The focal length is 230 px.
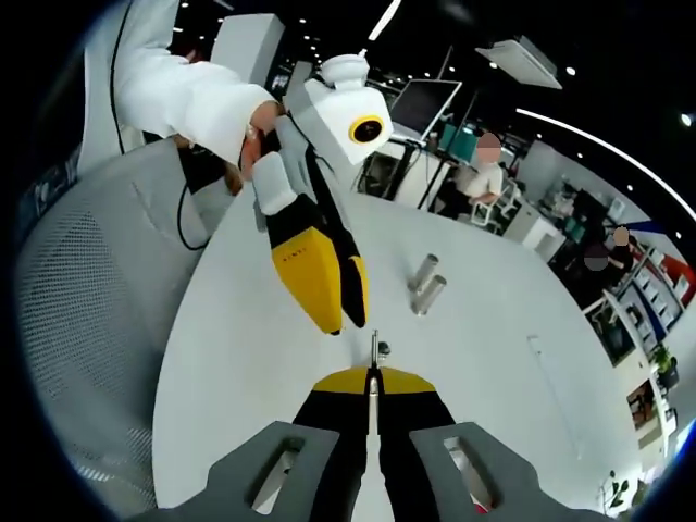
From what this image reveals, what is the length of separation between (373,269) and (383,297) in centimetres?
5.8

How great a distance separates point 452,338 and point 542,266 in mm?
768

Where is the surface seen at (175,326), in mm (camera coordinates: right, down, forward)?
(-197, 64, 182)

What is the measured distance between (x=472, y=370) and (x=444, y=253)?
0.921 ft

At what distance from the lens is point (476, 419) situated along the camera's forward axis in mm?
210

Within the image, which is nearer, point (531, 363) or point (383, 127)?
point (383, 127)

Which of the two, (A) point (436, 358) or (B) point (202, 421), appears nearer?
(B) point (202, 421)

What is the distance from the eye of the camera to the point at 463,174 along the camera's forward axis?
2055mm

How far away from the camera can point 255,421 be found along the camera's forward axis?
15.2 centimetres

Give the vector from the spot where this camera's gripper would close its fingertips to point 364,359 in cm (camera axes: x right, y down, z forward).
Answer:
(0.0, 4.0, 11.5)

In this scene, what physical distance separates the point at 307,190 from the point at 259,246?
9.15 inches

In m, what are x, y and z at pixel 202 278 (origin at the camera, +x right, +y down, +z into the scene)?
(-0.197, 0.016, 0.240)

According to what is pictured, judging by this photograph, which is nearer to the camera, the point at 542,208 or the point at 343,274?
the point at 343,274

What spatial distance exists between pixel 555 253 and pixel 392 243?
153.45 inches

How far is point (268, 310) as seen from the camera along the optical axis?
0.25 meters

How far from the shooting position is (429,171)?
6.317 ft

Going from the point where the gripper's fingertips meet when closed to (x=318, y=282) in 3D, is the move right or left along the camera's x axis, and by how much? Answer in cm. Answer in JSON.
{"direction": "left", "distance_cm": 2.4}

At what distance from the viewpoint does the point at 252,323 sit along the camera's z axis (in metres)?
0.23

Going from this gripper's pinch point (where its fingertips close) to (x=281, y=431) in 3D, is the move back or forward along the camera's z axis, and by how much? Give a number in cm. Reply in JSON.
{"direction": "back", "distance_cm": 7.4}

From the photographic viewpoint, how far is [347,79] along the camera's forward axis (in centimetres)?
12.9

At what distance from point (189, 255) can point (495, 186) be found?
7.976 feet

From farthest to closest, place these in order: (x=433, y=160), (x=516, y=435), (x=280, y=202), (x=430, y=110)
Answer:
(x=433, y=160) → (x=430, y=110) → (x=516, y=435) → (x=280, y=202)

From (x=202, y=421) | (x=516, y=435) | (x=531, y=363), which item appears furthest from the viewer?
(x=531, y=363)

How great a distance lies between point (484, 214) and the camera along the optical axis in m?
2.16

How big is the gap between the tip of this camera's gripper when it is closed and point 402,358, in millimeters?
146

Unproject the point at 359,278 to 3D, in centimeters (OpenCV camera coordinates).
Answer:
(-0.1, 0.7, 13.9)

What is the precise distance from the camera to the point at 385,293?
0.33 metres
